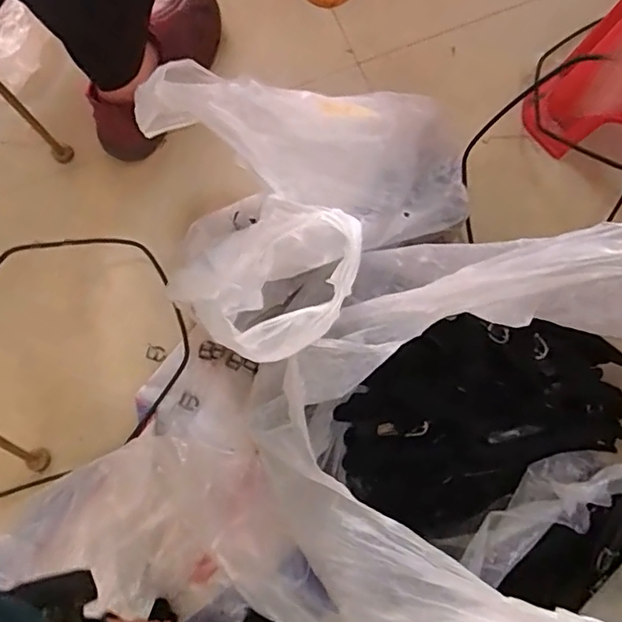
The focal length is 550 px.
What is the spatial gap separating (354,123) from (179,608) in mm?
504

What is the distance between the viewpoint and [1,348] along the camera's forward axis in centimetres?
60.3

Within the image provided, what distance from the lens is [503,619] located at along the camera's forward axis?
187 mm

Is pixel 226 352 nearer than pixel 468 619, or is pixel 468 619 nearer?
pixel 468 619

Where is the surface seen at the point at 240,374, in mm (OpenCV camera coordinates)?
(-79, 72, 620)

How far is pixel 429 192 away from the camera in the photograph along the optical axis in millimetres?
568

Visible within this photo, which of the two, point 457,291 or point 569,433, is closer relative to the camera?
point 457,291

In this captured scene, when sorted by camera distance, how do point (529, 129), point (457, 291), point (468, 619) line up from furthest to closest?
point (529, 129), point (457, 291), point (468, 619)

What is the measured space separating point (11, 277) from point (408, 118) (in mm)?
455

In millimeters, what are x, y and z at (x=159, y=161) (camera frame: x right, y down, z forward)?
(-188, -186, 686)

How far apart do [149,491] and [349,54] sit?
571mm

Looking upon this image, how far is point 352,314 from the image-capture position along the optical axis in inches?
14.95

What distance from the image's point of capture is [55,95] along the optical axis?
2.272ft

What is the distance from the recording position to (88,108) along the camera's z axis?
68.9cm

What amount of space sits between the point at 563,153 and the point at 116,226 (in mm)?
546

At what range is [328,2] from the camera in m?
0.721

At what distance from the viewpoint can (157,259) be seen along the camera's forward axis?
0.609 meters

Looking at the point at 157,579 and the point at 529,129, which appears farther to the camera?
the point at 529,129

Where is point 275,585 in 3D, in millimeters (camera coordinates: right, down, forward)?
(-34, 262, 526)

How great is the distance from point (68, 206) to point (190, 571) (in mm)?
446

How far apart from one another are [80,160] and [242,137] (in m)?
0.391

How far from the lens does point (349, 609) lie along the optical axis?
266mm

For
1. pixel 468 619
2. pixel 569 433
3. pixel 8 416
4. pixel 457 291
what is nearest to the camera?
pixel 468 619
